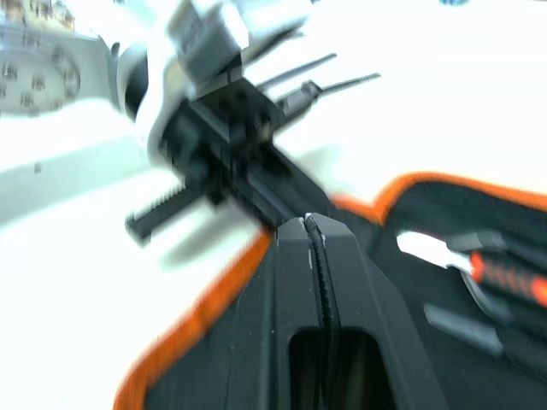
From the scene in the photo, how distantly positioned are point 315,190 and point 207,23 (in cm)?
7.7

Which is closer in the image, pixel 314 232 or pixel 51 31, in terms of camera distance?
pixel 314 232

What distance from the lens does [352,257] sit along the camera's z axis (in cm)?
7.1

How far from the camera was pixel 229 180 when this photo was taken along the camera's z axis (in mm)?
147

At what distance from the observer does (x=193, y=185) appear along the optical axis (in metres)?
0.144

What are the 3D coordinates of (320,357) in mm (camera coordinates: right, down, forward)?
(8, 28, 60)

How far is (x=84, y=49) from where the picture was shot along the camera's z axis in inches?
6.12

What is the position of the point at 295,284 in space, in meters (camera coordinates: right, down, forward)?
(0.004, 0.016, 0.065)

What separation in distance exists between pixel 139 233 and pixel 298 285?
0.084 metres

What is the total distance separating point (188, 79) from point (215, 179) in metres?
0.044

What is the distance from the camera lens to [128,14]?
0.497ft

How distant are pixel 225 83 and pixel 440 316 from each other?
128 mm

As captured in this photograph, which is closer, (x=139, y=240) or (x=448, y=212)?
(x=139, y=240)

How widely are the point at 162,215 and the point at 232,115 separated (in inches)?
1.91

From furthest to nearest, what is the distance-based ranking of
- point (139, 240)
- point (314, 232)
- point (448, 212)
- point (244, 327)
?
1. point (448, 212)
2. point (139, 240)
3. point (314, 232)
4. point (244, 327)

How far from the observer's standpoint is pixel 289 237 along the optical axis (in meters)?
0.078

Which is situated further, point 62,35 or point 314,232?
point 62,35

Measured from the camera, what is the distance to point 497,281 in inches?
5.43

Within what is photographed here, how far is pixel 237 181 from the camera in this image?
144 mm

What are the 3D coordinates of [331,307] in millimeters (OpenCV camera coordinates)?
(10, 19, 61)

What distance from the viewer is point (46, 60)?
0.152 m

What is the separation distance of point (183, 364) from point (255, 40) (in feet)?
0.374

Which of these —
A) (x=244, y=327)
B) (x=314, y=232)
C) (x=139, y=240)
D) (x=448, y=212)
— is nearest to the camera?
(x=244, y=327)
